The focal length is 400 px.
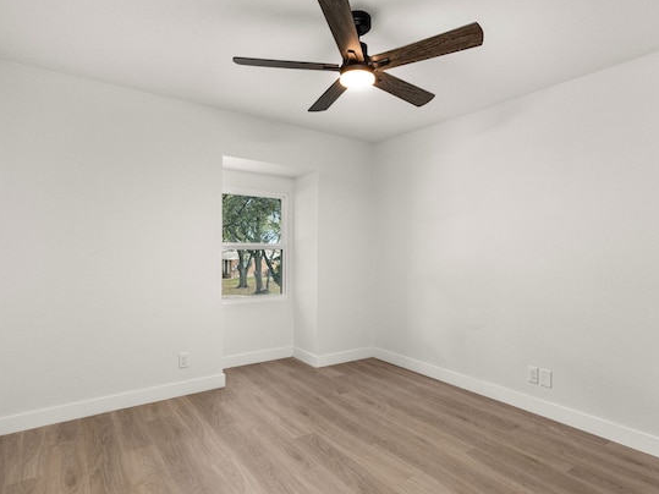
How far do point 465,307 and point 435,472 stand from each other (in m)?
1.69

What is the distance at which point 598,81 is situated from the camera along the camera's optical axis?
269 cm

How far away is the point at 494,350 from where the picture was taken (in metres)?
3.34

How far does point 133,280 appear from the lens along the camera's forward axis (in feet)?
10.7

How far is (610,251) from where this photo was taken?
2.62m

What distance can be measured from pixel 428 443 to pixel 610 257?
1.75 meters

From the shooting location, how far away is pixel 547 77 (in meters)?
2.83

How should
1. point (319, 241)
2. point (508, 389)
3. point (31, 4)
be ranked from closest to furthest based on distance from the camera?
point (31, 4) → point (508, 389) → point (319, 241)

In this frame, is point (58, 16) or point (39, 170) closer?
point (58, 16)

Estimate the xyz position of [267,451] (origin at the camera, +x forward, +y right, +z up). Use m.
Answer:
(2.50, -0.38, -1.27)

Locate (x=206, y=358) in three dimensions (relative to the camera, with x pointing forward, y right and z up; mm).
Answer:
(3624, -1098, -999)

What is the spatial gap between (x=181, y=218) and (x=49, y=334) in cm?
126

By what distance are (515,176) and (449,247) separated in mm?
898

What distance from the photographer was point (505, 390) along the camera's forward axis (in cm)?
324

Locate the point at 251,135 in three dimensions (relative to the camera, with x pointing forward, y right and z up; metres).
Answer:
(3.85, -0.74, 1.07)

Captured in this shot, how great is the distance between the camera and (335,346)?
443 centimetres

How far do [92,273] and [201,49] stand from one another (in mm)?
1831

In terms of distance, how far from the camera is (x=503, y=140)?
10.9 ft

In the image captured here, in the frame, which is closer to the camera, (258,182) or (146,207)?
(146,207)

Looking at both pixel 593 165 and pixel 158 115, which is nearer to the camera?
pixel 593 165

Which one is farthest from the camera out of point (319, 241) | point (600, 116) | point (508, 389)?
point (319, 241)

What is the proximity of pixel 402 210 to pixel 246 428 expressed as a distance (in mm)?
2616

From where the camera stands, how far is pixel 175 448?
2.58 meters
